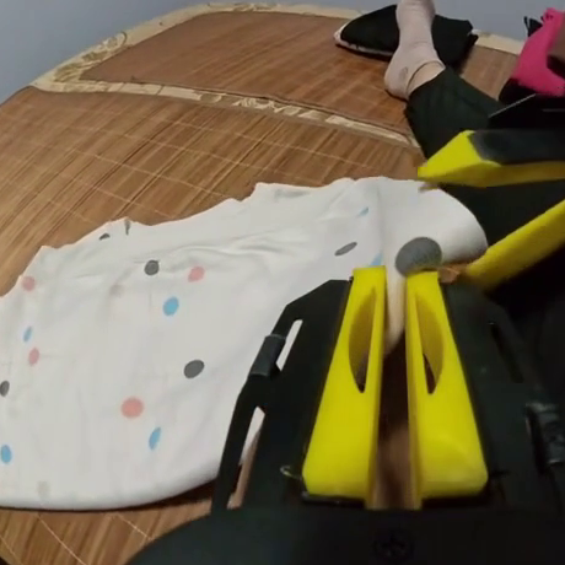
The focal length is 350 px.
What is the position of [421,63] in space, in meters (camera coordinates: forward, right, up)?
(0.683, 0.298, 0.530)

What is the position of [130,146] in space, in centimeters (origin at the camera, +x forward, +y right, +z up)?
(79.5, -38.5, 31.5)

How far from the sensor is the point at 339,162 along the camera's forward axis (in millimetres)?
646

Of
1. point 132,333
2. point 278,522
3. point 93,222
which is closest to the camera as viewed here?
point 278,522

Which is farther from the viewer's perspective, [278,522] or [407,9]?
[407,9]

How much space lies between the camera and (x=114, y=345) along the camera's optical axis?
1.509 feet

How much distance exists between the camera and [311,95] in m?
0.823

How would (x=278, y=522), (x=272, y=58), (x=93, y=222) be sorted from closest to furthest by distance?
(x=278, y=522) → (x=93, y=222) → (x=272, y=58)

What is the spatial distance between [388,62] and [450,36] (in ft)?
0.774

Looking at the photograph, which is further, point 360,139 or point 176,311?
point 360,139

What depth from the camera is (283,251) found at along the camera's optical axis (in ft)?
1.595

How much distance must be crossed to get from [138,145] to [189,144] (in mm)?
148

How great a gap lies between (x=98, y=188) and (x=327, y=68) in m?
0.705

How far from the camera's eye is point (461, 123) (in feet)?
1.720

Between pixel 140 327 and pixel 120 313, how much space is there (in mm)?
45

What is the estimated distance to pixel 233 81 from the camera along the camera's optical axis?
930mm

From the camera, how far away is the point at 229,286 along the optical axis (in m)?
0.474

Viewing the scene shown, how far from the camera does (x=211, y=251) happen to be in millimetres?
511

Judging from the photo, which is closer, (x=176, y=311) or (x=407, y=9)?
(x=176, y=311)

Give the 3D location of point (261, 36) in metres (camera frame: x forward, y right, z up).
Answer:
(1.180, -0.148, 0.941)

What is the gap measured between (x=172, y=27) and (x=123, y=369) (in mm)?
1730

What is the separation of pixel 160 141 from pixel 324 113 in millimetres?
393

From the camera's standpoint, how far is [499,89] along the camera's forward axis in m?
0.773
